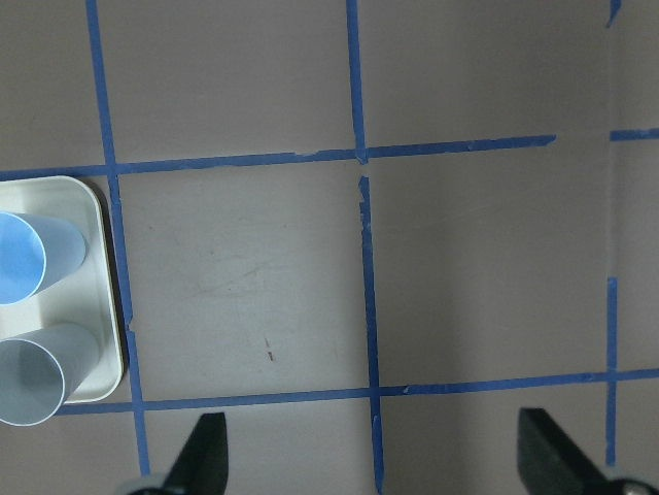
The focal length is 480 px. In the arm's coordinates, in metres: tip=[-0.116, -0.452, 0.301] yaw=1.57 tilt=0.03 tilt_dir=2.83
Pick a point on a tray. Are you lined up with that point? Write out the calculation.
Tray: pixel (80, 299)
Going straight down, the gripper lands at: (344, 282)
Gap right in the image ≈ -0.260 m
Gap up in the image ≈ -0.011 m
Image right, in the arm's axes = (cos(yaw), sin(yaw)) = (cos(1.57), sin(1.57)) = (0.001, 1.000)
Image up, in the arm's axes = (-sin(yaw), cos(yaw)) = (-1.000, 0.001)
Move = gap right × image right + gap up × image up = -0.260 × (0.001, 1.000) + (-0.011) × (-1.000, 0.001) = (0.011, -0.260) m
New position = tip + move = (-0.116, -0.452) + (0.011, -0.260) = (-0.105, -0.712) m
Distance to move = √(0.011² + (-0.260)²) = 0.260 m
Lined up (within 0.02 m)? 0.260 ≥ 0.02, so no
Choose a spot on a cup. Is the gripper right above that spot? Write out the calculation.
Cup: pixel (42, 366)
Going straight down, the gripper lands at: (344, 282)
Gap right in the image ≈ -0.291 m
Gap up in the image ≈ -0.073 m
Image right, in the arm's axes = (cos(yaw), sin(yaw)) = (cos(1.57), sin(1.57)) = (0.001, 1.000)
Image up, in the arm's axes = (-sin(yaw), cos(yaw)) = (-1.000, 0.001)
Move = gap right × image right + gap up × image up = -0.291 × (0.001, 1.000) + (-0.073) × (-1.000, 0.001) = (0.073, -0.291) m
New position = tip + move = (-0.116, -0.452) + (0.073, -0.291) = (-0.043, -0.743) m
Distance to move = √(0.073² + (-0.291)²) = 0.300 m
Lined up (within 0.02 m)? 0.300 ≥ 0.02, so no
